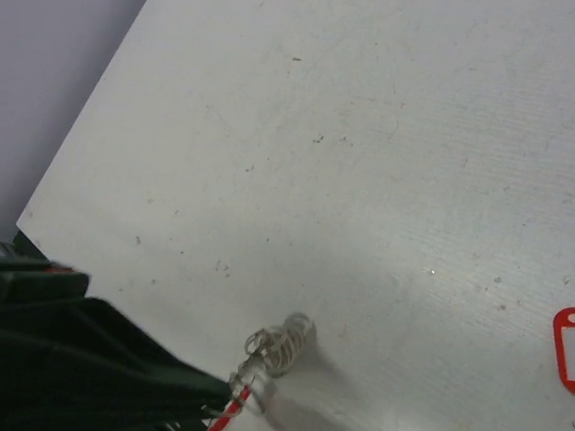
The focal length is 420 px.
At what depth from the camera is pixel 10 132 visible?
55.7 centimetres

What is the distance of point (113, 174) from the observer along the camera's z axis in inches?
21.08

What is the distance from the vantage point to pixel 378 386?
28.3cm

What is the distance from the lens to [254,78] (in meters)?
0.441

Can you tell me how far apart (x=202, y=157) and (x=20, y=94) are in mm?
297

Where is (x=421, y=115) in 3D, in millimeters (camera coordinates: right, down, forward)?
(103, -76, 320)

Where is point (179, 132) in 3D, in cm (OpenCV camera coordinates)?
(-12.3, -9.5, 48.3)

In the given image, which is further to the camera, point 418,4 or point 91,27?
point 91,27

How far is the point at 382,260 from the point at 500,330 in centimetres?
9.0

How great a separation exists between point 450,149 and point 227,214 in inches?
8.30

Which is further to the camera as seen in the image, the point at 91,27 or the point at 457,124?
the point at 91,27

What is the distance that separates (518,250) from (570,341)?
0.058 meters

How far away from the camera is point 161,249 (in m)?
0.447

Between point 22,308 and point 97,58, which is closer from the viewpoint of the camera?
point 22,308

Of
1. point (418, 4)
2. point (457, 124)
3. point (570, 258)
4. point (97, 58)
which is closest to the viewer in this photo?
point (570, 258)

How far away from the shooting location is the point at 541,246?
25.0 cm

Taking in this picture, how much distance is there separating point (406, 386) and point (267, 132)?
255 millimetres

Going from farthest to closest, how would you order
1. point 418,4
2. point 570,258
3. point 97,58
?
point 97,58, point 418,4, point 570,258

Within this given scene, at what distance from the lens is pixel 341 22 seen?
0.393m

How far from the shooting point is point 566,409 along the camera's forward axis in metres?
0.222

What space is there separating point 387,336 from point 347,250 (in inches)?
2.81

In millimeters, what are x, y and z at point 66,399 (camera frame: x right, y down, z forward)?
(-70, 58, 132)

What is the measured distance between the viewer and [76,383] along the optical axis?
0.133m
